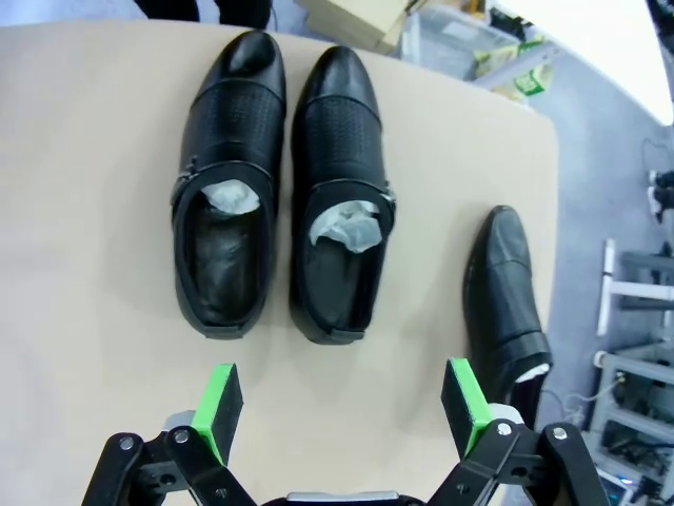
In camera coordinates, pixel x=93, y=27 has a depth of 11 in.
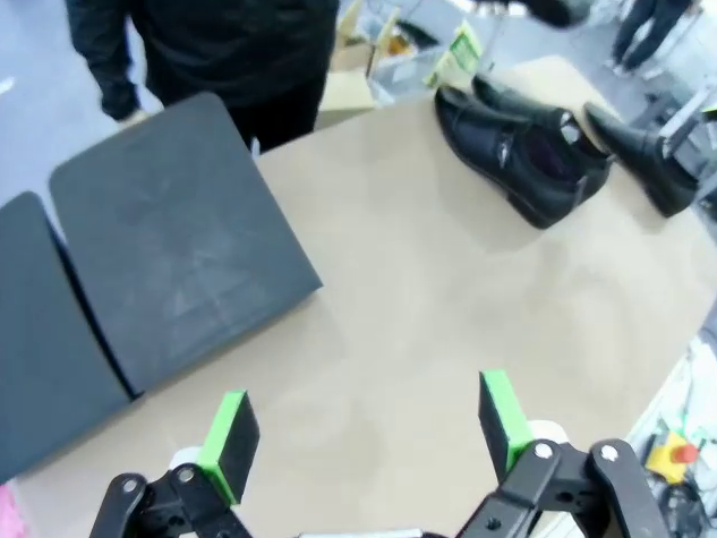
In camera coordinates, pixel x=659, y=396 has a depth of 24 in.
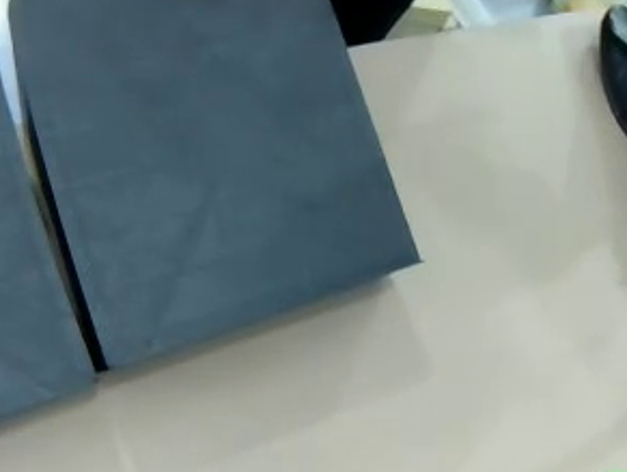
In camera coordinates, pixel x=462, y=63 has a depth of 27 in.
